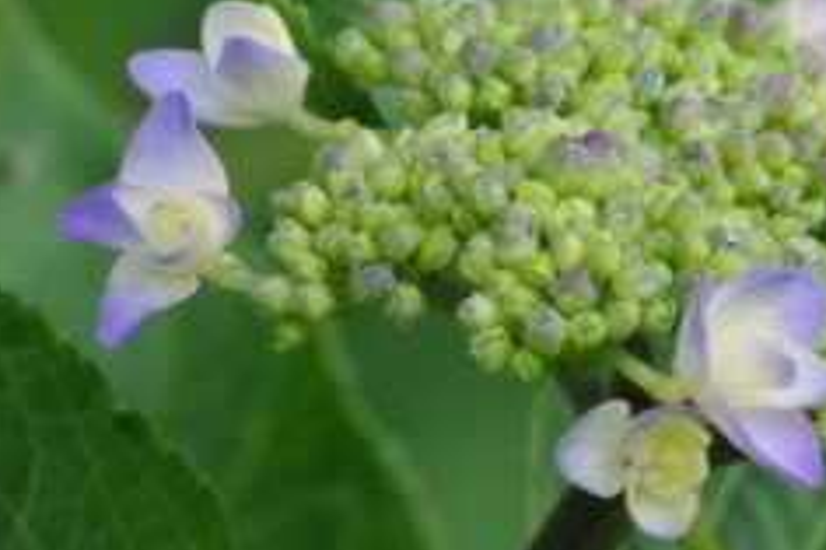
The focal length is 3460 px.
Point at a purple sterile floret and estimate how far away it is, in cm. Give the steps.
Location: (155, 218)
Edge pixels: (117, 345), (187, 99)
Apparent size = sqrt((187 - 117)**2 + (345 - 99)**2) = 256 px
Physical size ~ 2.1 cm
Depth = focal length * physical size / apparent size = 3460 * 2.1 / 256 = 28.4 cm
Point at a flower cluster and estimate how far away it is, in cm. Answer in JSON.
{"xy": [719, 222], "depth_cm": 27.9}
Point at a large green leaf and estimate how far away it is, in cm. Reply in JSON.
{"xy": [232, 425], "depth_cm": 35.7}
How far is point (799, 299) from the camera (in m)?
0.264
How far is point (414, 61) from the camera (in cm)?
29.4
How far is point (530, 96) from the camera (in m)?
0.288
